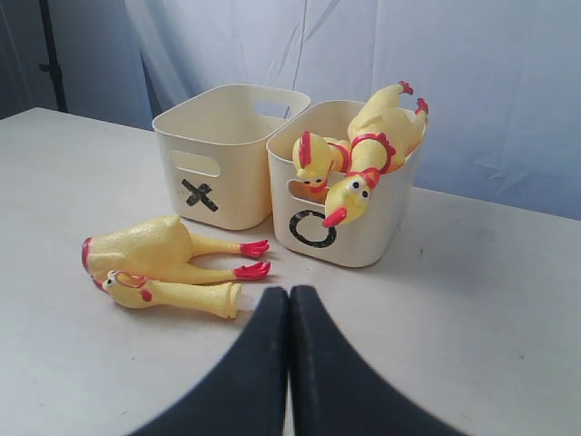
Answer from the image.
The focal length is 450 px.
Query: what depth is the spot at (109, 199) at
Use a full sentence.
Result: The depth of the spot at (109, 199) is 732 mm.
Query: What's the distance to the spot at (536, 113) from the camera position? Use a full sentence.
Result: From the lens, the spot at (536, 113) is about 747 mm away.
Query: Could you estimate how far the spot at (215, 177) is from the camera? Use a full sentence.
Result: By my estimate, the spot at (215, 177) is 600 mm from the camera.
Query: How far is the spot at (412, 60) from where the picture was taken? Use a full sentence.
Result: The image puts the spot at (412, 60) at a depth of 809 mm.
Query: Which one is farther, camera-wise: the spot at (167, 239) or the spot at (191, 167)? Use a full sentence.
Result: Of the two, the spot at (167, 239) and the spot at (191, 167), the farther is the spot at (191, 167).
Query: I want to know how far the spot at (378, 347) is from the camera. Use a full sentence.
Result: Measured from the camera, the spot at (378, 347) is 475 mm away.
